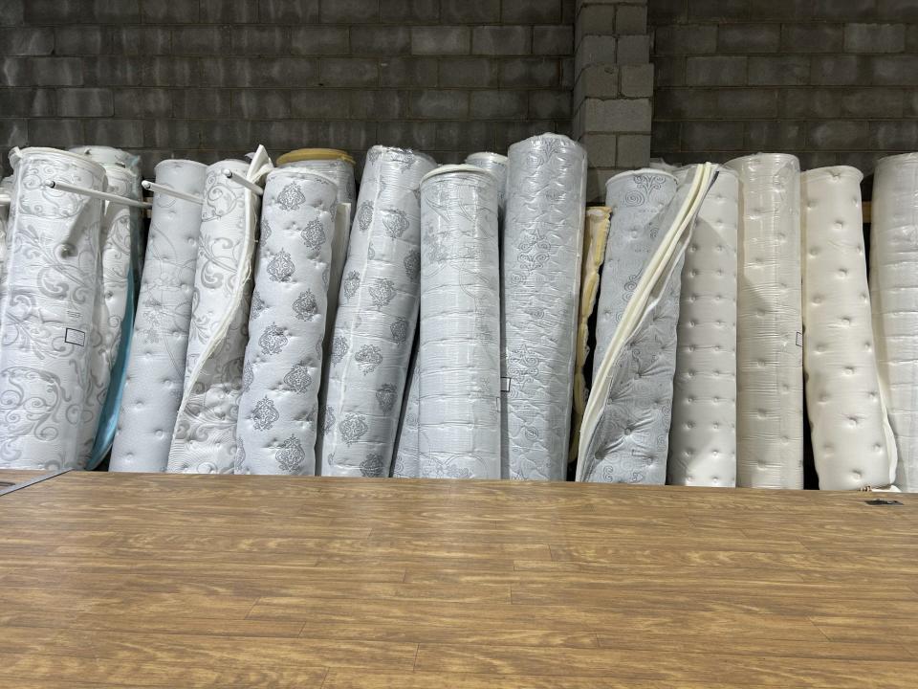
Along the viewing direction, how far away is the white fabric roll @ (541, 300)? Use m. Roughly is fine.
4.31 m
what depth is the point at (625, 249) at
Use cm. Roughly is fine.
432 cm
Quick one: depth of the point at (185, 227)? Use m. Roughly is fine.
4.56 m
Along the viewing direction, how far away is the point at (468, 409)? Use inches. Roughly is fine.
158 in
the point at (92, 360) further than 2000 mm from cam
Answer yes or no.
yes
